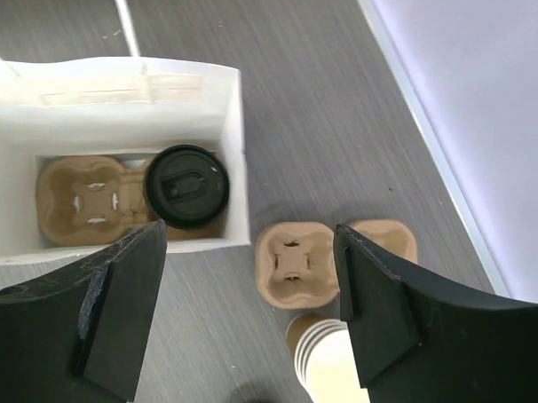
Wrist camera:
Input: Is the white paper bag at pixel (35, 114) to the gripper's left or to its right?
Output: Left
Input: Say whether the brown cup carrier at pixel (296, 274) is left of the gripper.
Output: No
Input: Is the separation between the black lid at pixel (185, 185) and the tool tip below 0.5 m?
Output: Yes
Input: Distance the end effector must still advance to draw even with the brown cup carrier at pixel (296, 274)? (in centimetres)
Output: 12.9 cm
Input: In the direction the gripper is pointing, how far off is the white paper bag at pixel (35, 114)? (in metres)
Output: 0.137 m
